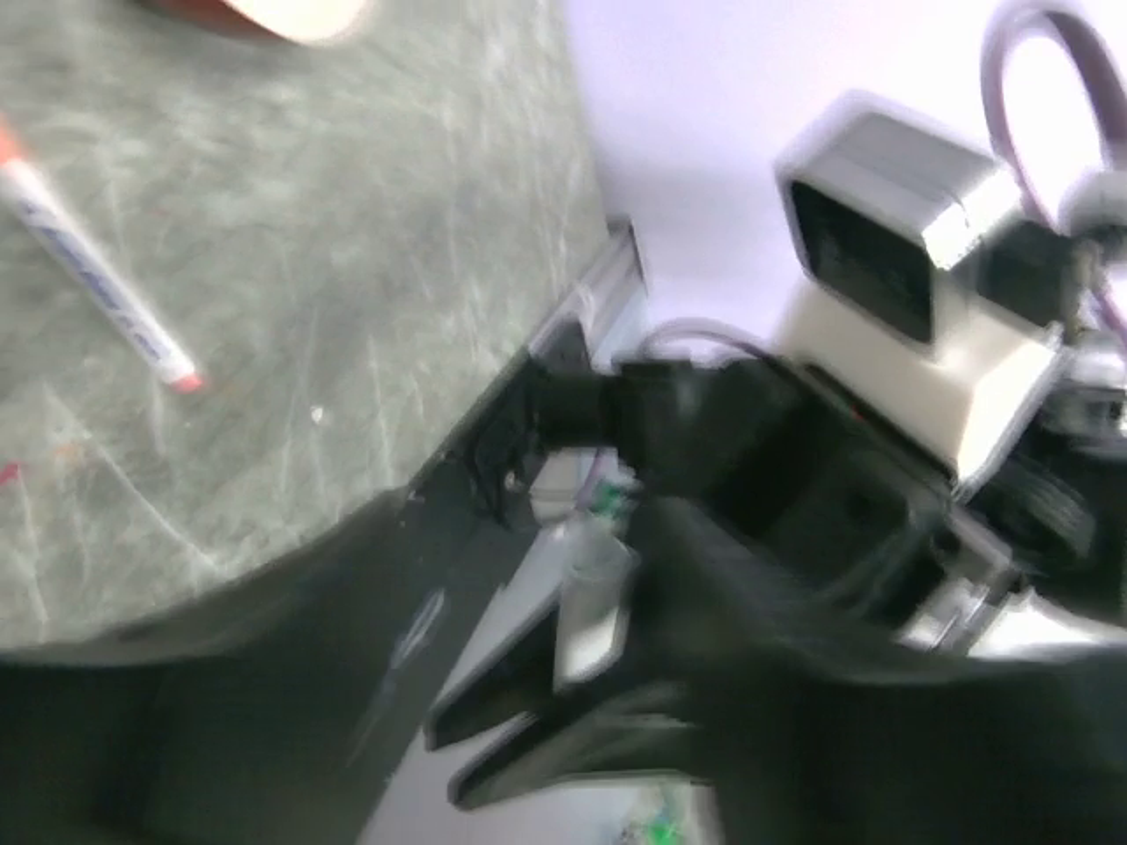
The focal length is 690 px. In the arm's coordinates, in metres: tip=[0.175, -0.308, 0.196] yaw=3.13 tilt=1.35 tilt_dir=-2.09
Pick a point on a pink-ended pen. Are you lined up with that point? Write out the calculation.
Pink-ended pen: at (169, 356)
Spot straight below the gripper: (46, 506)
Gap right in the image ≈ 0.030 m
Gap up in the image ≈ 0.056 m
Image right, in the arm's axes = (cos(yaw), sin(yaw)) = (cos(3.13), sin(3.13)) = (-1.000, 0.012)
Image up, in the arm's axes = (-sin(yaw), cos(yaw)) = (-0.012, -1.000)
Move = gap right × image right + gap up × image up = 0.030 × (-1.000, 0.012) + 0.056 × (-0.012, -1.000) = (-0.031, -0.056) m
Goal = tip + move = (0.175, -0.308) + (-0.031, -0.056) = (0.144, -0.364) m
Distance to move = √((-0.031)² + (-0.056)²) = 0.064 m
Lined up (within 0.02 m)? 0.064 ≥ 0.02, so no
